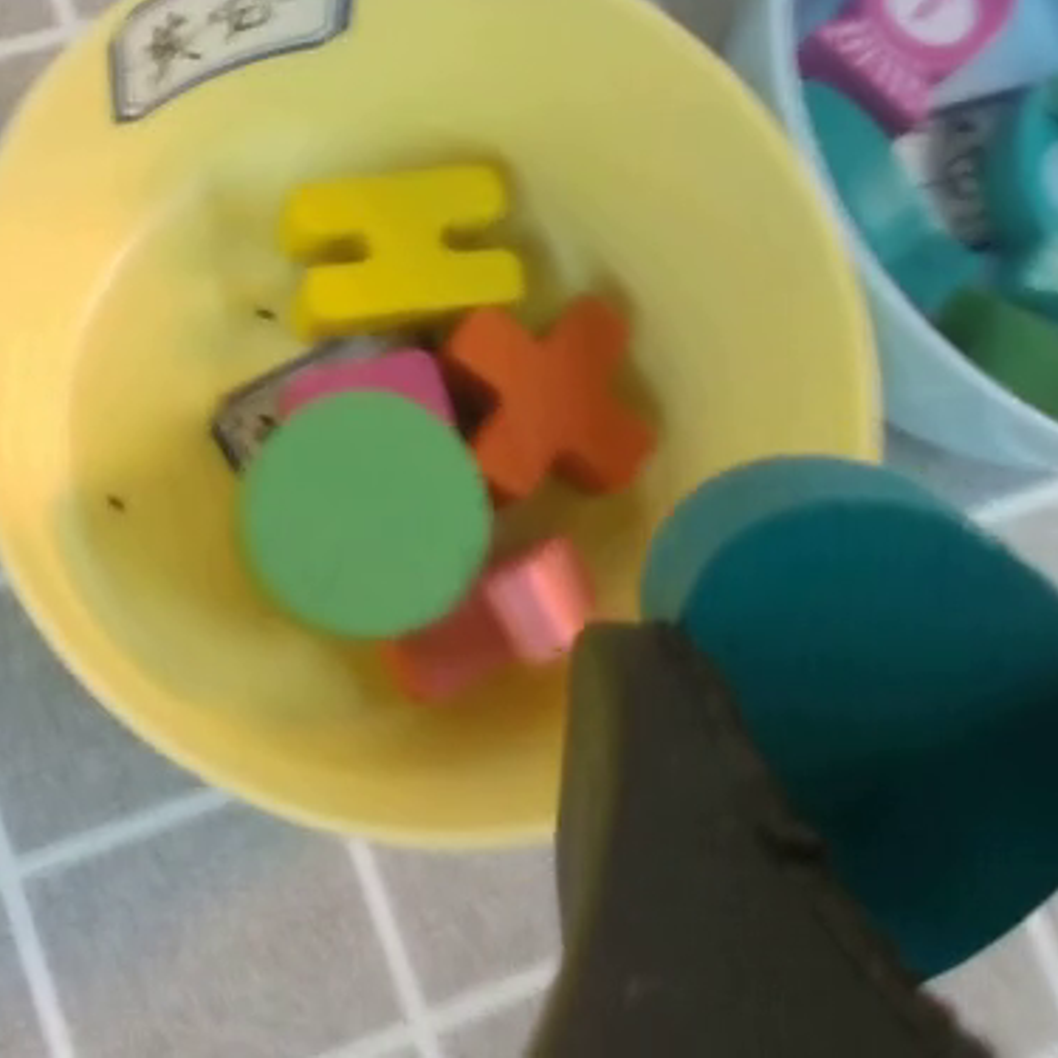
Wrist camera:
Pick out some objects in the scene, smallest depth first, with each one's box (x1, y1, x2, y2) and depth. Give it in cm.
- pink block: [477, 536, 595, 663]; 23.0 cm
- red block: [381, 536, 595, 703]; 23.2 cm
- green round block: [240, 392, 491, 638]; 23.3 cm
- pink block: [381, 592, 513, 703]; 23.6 cm
- pink block: [279, 350, 454, 426]; 24.6 cm
- orange cross-shaped block: [443, 296, 655, 502]; 24.6 cm
- yellow H-shaped block: [279, 164, 525, 339]; 25.0 cm
- teal toy piece: [804, 82, 982, 316]; 26.0 cm

